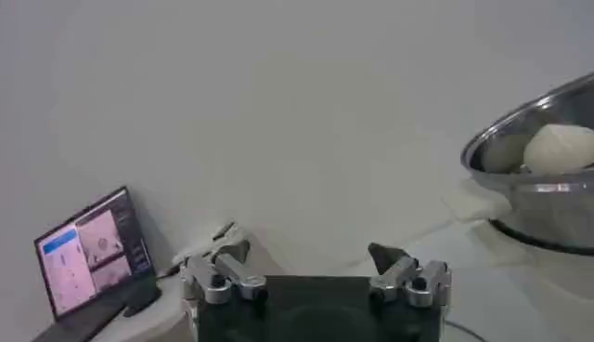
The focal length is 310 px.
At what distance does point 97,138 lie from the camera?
79.6cm

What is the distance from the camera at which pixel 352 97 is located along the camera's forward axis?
2.155ft

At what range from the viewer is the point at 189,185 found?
78.0cm

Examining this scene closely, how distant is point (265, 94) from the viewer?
69.2 cm

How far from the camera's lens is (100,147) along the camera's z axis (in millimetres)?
801

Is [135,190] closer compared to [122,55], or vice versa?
[122,55]

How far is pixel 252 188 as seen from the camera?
75.1 cm

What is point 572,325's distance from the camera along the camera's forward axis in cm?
31.1

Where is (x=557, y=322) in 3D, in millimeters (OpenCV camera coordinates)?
(287, 166, 334)

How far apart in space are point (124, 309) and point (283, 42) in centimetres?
65.0

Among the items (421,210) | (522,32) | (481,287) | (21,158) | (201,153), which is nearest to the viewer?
(481,287)

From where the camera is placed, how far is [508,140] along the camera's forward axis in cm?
41.3

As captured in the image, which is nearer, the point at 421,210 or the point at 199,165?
the point at 421,210

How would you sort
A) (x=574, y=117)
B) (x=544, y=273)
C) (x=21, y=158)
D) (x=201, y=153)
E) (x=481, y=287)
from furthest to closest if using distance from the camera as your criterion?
(x=21, y=158)
(x=201, y=153)
(x=481, y=287)
(x=574, y=117)
(x=544, y=273)

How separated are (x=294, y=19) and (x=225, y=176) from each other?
0.390 meters

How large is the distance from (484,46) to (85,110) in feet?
3.044

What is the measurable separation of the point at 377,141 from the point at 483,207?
0.387m

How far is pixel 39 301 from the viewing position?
0.947 meters

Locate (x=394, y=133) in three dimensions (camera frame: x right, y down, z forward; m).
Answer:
(0.215, -0.082, 0.659)

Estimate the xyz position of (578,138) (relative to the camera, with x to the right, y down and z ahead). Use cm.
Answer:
(32.5, -3.8, 34.9)

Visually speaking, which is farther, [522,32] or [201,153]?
[201,153]

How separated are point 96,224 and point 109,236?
0.171ft

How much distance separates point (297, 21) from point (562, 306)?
61.8 cm
